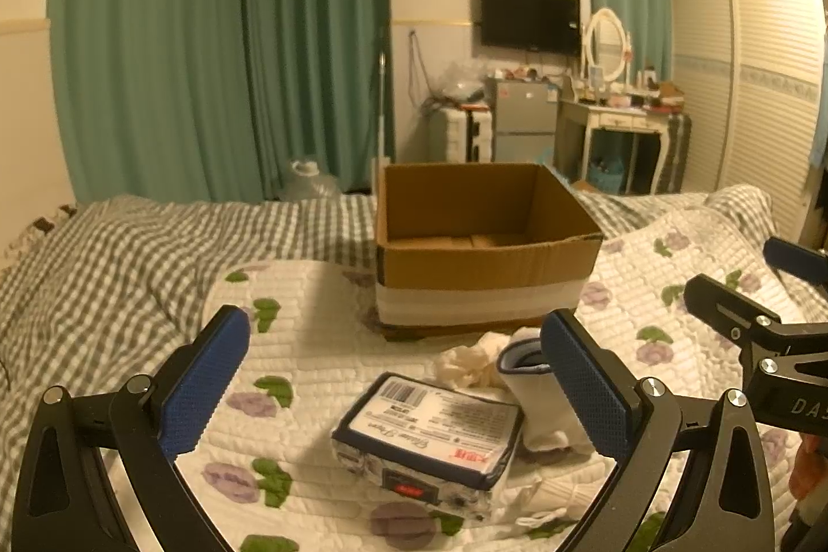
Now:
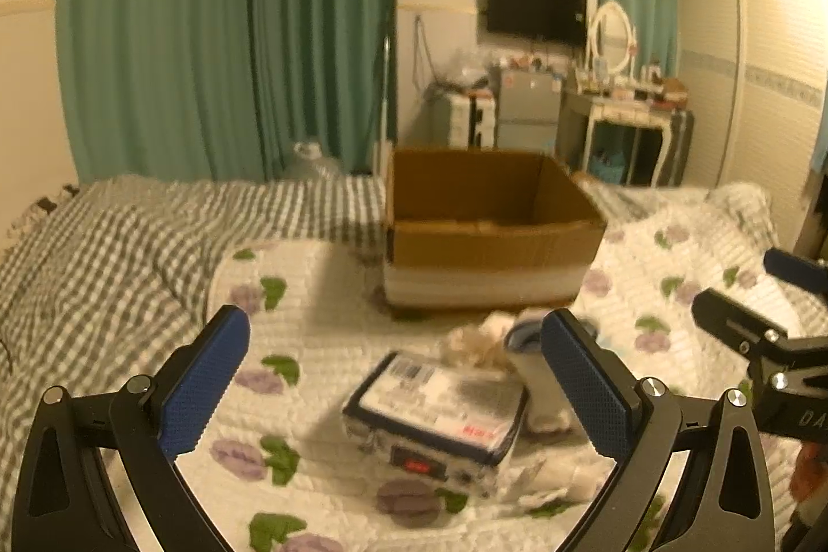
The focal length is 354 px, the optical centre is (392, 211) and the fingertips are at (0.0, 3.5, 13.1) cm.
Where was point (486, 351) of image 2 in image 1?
[481, 371]
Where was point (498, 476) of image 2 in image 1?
[491, 500]
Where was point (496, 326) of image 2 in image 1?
[490, 345]
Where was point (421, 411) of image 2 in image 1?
[412, 435]
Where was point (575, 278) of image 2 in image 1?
[573, 292]
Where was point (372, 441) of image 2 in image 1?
[363, 465]
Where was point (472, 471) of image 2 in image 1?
[465, 495]
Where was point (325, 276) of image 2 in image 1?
[318, 297]
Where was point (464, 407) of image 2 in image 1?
[456, 430]
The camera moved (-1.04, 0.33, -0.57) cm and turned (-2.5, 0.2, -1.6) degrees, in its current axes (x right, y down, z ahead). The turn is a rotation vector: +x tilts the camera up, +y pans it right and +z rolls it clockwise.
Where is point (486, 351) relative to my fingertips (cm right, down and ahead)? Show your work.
Same point in image 1: (481, 371)
Lens distortion: significant, but it mostly cancels in the depth
Corrected for the turn = (481, 371) rotated by (2.5, -0.2, 1.6) degrees = (474, 355)
Parallax in x = 474 − 486 = -12 px
Pixels from centre = 474 − 392 = 82 px
Depth = (focal length × move right − pixels from centre × move ahead) / parallax = (354 × (-1.04) − 82 × (-0.57)) / (-12) = (-368.16 − (-46.74)) / (-12) = -321.42 / (-12) = 26.8 cm
Right of the camera ≈ 7.7 cm
Down from the camera ≈ 11.5 cm
Offset = (right, down, depth) − fingertips = (7.7, 11.5, 26.8) − (0.0, 3.5, 13.1) = (7.7, 8.0, 13.7) cm
Is that point where the fingertips would close? no
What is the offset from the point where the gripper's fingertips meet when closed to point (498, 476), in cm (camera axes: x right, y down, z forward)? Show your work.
Same point in image 1: (491, 500)
Lens distortion: too large to triangulate
Estimated depth ≈ 16.2 cm
Right of the camera ≈ 6.4 cm
Down from the camera ≈ 16.0 cm
Offset = (right, down, depth) − fingertips = (6.4, 16.0, 16.2) − (0.0, 3.5, 13.1) = (6.4, 12.5, 3.1) cm
Is that point where the fingertips would close? no
